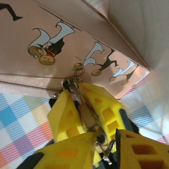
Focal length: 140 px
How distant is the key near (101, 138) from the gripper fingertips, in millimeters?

about 5 mm

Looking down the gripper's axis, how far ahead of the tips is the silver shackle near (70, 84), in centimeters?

about 5.7 cm

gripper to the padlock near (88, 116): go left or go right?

left

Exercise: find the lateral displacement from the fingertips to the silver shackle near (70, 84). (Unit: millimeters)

34 mm to the left

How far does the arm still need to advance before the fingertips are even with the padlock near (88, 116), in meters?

about 0.011 m

